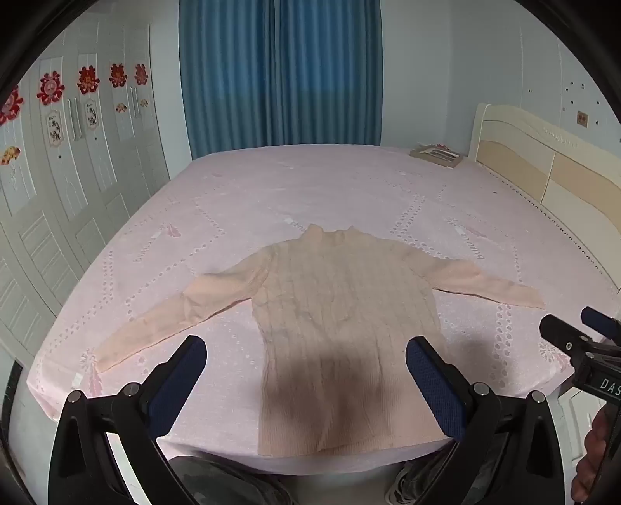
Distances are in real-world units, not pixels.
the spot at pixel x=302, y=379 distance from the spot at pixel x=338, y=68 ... 7.6 ft
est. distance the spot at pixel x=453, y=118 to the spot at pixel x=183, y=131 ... 8.8 ft
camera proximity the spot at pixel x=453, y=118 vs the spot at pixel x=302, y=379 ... the spot at pixel x=302, y=379
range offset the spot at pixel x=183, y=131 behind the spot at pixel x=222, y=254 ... 4.3 ft
